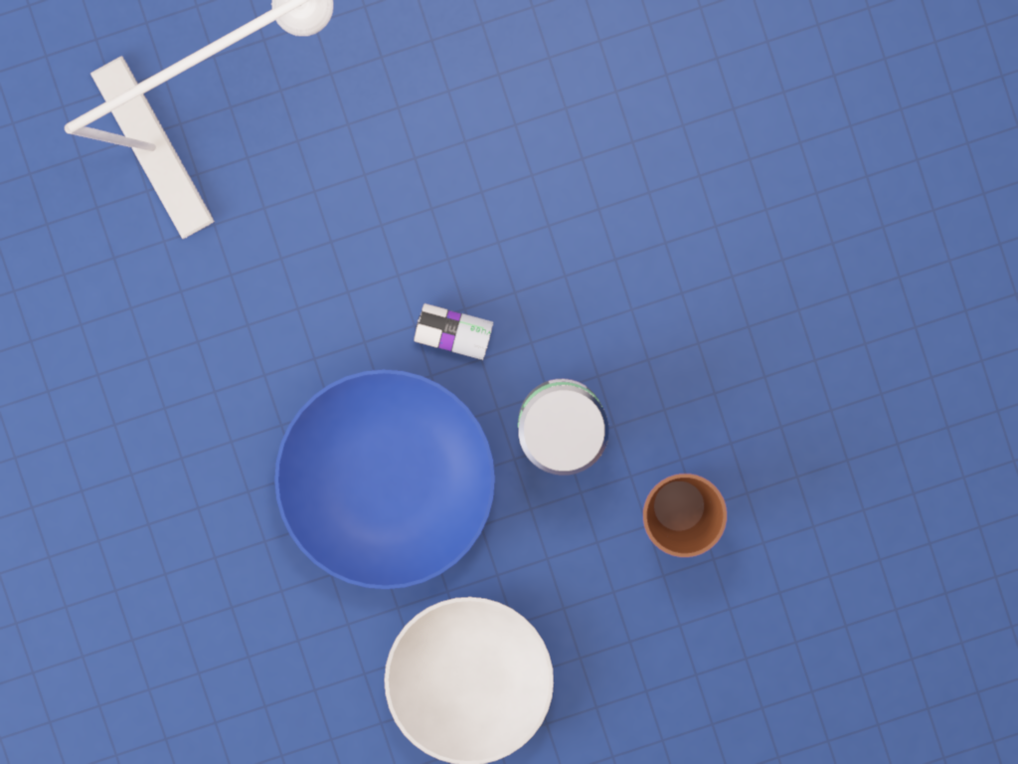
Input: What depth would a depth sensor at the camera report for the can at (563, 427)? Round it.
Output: 230 centimetres
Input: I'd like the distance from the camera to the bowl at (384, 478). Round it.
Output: 240 centimetres
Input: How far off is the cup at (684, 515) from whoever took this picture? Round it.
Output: 241 centimetres
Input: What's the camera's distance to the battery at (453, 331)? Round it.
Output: 237 centimetres
